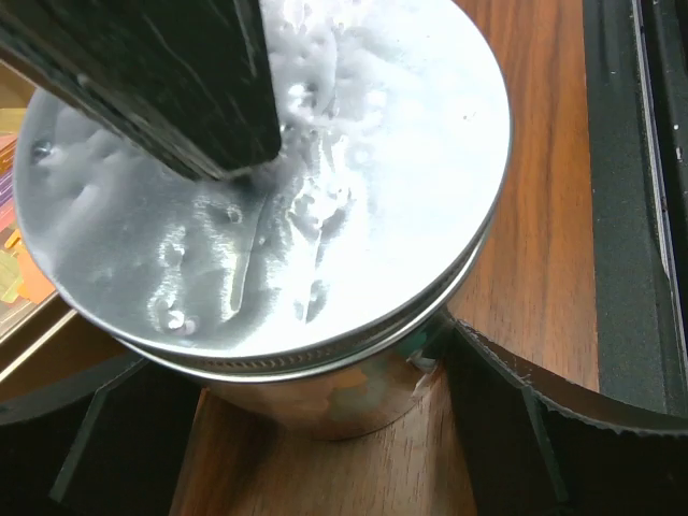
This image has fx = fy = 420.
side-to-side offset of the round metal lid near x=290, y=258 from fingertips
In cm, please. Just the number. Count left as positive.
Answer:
0.1
